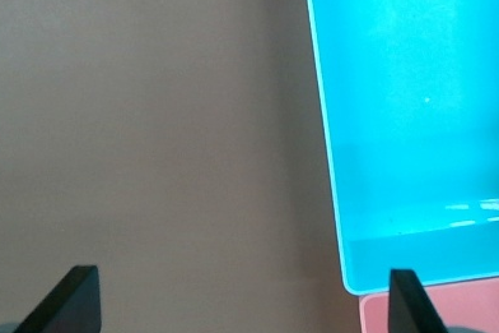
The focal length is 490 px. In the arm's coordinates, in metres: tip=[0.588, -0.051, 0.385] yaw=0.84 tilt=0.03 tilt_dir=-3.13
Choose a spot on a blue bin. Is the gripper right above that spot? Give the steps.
Blue bin: pixel (449, 44)
Spot straight below the gripper: (275, 121)
Offset right in the picture: about 0.191 m
Offset up in the picture: about 0.083 m
Picture right, in the arm's axes = (cos(yaw), sin(yaw)) = (cos(0.84), sin(0.84)) = (0.667, 0.745)
Picture up, in the arm's axes = (-sin(yaw), cos(yaw)) = (-0.745, 0.667)
Move = offset right * picture right + offset up * picture up = 0.191 * (0.667, 0.745) + 0.083 * (-0.745, 0.667) = (0.066, 0.198) m
Target = tip + move = (0.588, -0.051) + (0.066, 0.198) = (0.654, 0.147) m
Length of the move = sqrt(0.066^2 + 0.198^2) = 0.209 m
Lined up (within 0.02 m)? 0.209 >= 0.02, so no
